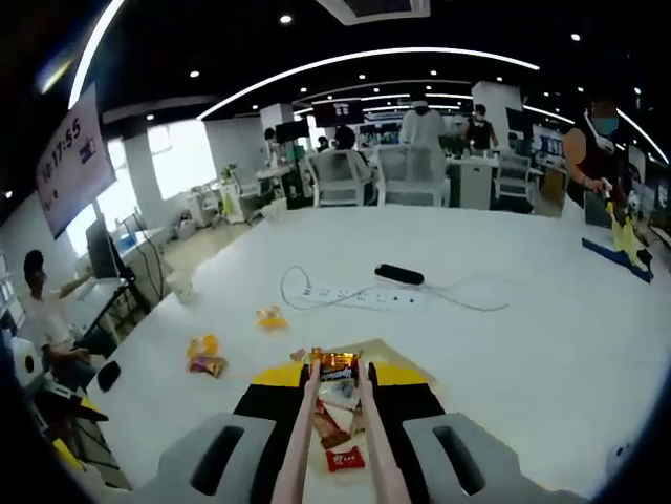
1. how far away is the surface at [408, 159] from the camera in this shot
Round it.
It's roughly 140 centimetres from the lens.
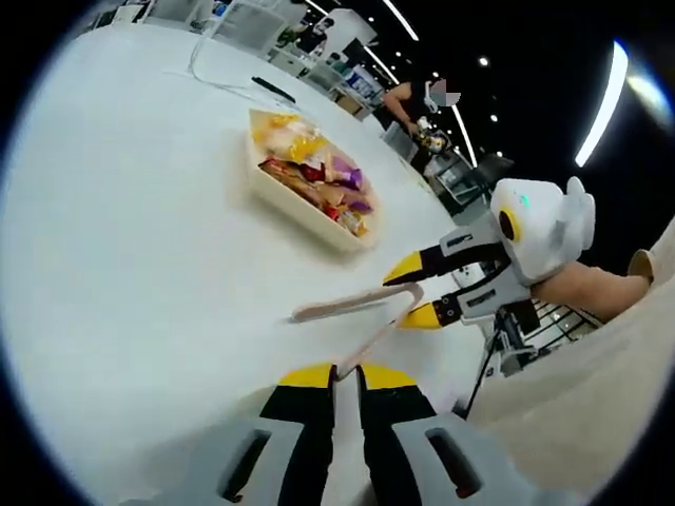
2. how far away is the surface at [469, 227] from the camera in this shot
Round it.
It's roughly 19 centimetres from the lens.
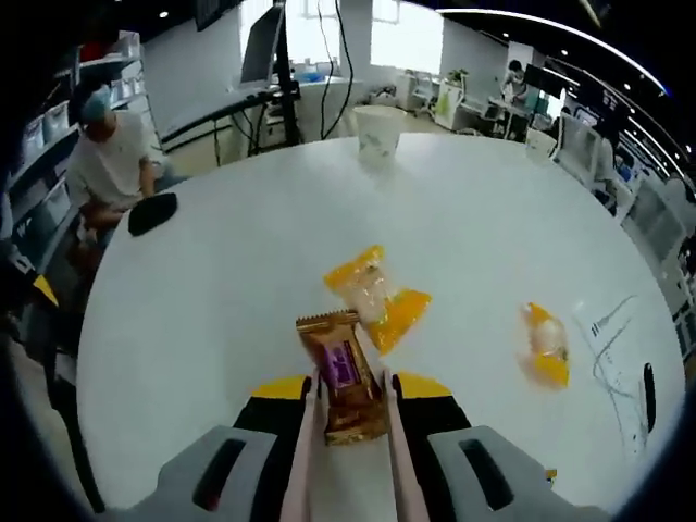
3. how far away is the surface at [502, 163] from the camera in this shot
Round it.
It's roughly 38 centimetres from the lens.
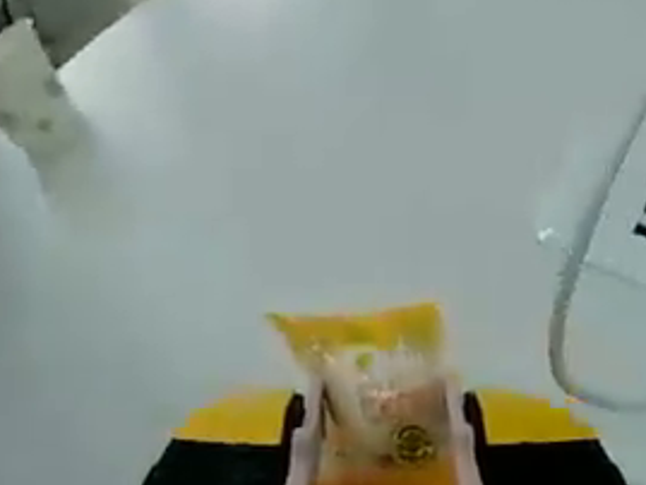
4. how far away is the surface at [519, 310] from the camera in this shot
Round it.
It's roughly 17 centimetres from the lens.
